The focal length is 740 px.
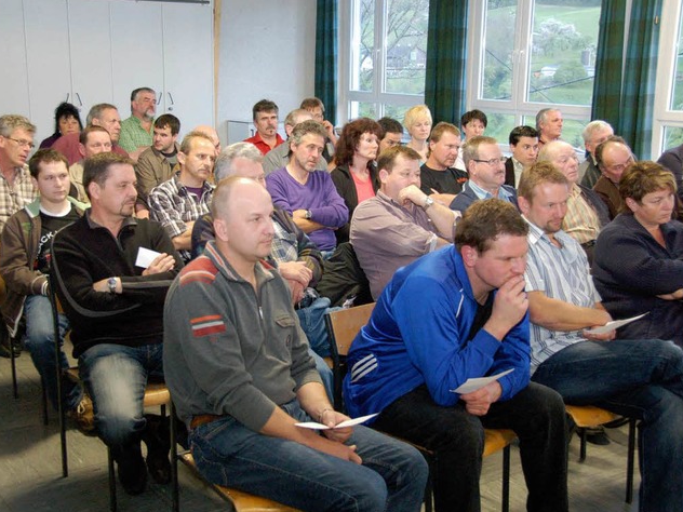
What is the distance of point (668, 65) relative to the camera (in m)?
5.68

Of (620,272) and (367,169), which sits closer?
(620,272)

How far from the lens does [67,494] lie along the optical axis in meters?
2.74

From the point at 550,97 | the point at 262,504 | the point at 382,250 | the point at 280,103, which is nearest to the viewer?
the point at 262,504

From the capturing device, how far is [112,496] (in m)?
2.61

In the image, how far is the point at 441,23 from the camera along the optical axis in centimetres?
740

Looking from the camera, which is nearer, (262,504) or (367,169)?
(262,504)

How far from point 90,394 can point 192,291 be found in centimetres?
83

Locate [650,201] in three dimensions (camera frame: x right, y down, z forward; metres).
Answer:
(1.23, -0.22, 2.94)

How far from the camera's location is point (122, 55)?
25.1 ft

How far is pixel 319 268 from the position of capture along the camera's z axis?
3.14 m

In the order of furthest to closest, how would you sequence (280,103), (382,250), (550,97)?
(280,103)
(550,97)
(382,250)

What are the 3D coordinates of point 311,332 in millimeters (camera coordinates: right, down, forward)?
(-121, 310, 2994)

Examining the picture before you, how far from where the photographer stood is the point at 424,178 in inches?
180

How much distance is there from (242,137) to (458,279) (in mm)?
6750

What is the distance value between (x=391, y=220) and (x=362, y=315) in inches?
31.0

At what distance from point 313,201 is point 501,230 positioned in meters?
1.95

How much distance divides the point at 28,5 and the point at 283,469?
663 centimetres

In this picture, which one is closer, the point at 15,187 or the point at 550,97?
the point at 15,187

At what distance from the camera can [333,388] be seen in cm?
258

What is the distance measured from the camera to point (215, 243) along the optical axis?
2.14 m

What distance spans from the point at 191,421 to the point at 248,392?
222 millimetres

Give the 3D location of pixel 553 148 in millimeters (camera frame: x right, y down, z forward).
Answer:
(1160, -587, 4018)
